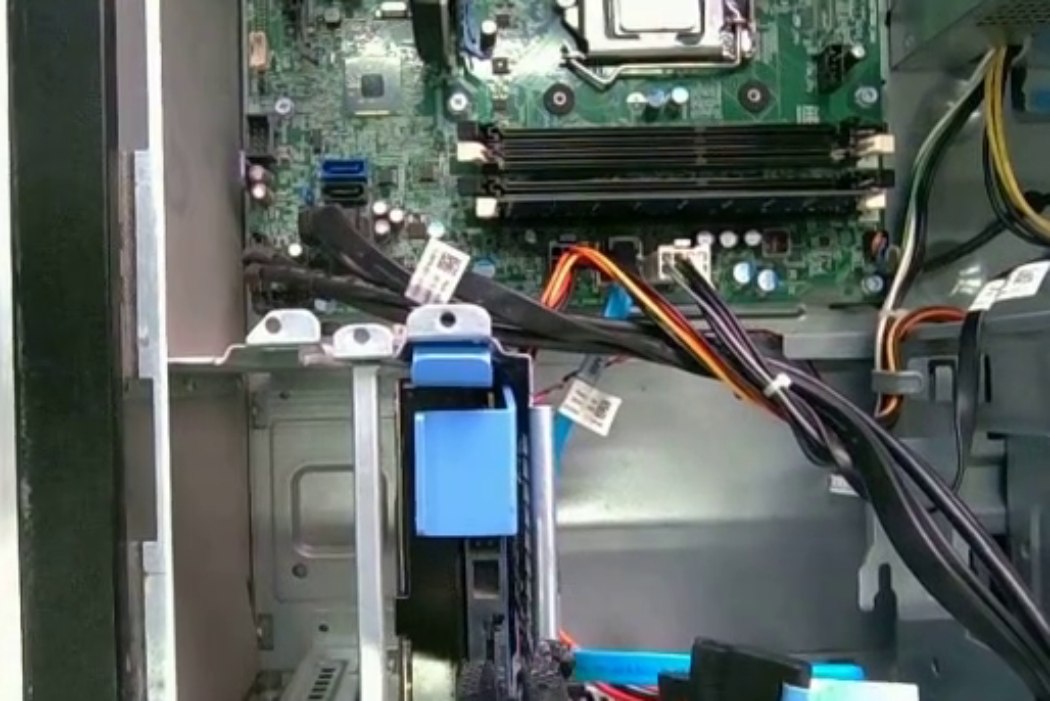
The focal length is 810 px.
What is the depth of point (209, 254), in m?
0.257
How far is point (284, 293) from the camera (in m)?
0.299
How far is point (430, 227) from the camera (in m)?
0.305
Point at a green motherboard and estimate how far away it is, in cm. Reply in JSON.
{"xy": [342, 84], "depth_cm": 30.8}
